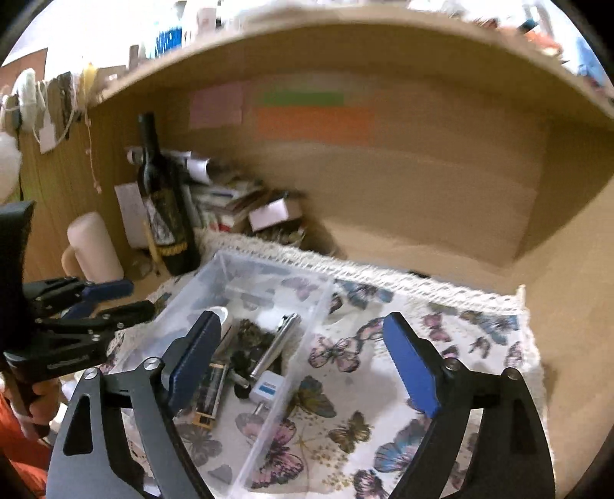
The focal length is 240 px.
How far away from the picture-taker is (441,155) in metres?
0.298

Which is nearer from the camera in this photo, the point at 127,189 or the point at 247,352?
the point at 247,352

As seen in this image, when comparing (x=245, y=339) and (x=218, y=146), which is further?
(x=218, y=146)

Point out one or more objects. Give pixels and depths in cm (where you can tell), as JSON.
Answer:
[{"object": "butterfly-print cloth", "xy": [384, 384], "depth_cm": 23.1}, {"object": "metal cylinder", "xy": [274, 346], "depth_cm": 26.2}, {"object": "blue label", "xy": [267, 389], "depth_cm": 19.5}, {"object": "clear plastic bin", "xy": [269, 307]}]

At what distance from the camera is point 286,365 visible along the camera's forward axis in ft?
0.842

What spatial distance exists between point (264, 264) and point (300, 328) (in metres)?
0.097

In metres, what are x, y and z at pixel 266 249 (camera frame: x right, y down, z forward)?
(-0.059, -0.008, 0.385)

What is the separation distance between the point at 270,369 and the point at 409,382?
20.5 cm

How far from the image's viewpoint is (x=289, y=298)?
1.129 feet

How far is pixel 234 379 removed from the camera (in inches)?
8.75

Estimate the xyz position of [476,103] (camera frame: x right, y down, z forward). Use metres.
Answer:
(0.259, -0.223, 0.224)

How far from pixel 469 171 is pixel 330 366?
0.351m

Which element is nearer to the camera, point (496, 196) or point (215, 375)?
point (215, 375)

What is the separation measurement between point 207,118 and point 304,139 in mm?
224

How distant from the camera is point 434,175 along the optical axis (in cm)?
32.1

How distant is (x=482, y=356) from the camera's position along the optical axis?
0.771 feet

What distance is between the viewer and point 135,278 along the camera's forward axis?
0.389 meters

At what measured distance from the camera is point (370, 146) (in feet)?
1.111
